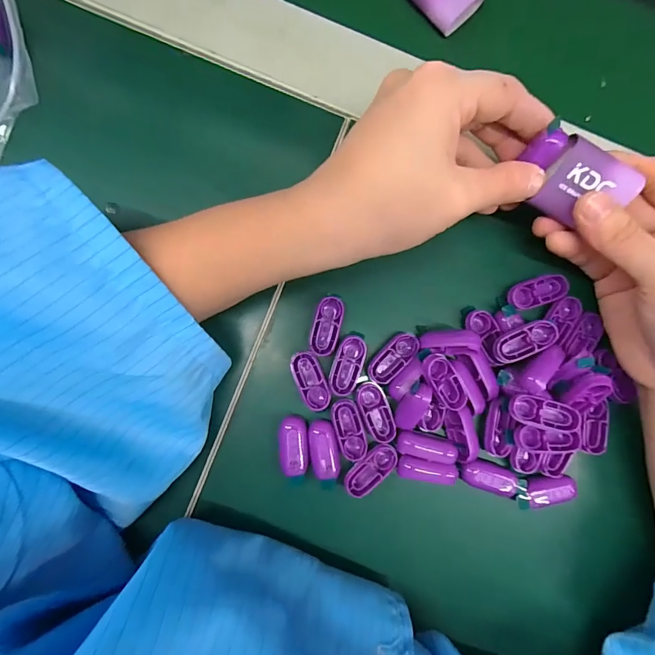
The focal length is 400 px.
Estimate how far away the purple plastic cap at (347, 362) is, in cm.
22.6
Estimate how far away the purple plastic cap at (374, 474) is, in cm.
22.3
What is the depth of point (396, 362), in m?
0.22
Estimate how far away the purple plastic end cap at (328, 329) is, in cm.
22.1
